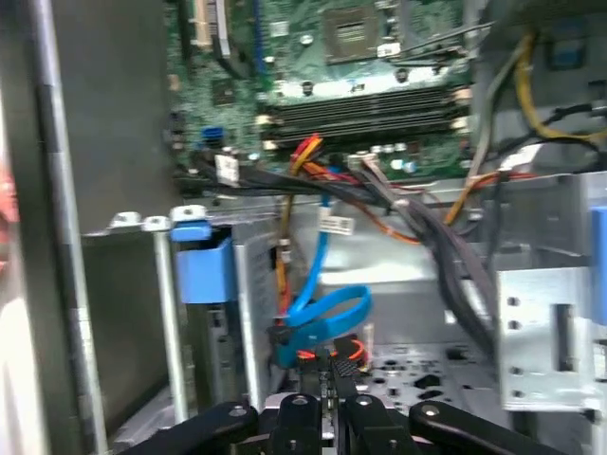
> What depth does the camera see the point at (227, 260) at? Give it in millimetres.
Around 187 mm.
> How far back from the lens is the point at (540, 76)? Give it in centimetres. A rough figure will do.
The camera is 28 cm from the point at (540, 76).
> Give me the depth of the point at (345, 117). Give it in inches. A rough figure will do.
About 12 in.
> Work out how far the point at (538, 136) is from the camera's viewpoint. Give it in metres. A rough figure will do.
The camera is 0.26 m from the point at (538, 136).
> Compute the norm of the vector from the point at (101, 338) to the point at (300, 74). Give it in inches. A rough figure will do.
I'd say 9 in.
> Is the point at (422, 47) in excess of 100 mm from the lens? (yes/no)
Yes
